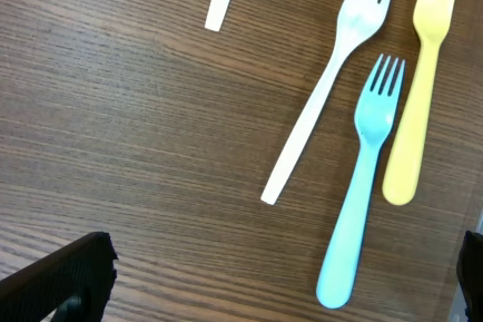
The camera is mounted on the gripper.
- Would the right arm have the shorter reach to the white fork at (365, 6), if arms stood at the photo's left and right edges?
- yes
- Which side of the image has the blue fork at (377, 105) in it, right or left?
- right
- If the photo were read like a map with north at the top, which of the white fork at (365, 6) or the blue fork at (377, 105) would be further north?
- the white fork
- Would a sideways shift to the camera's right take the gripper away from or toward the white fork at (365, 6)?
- toward
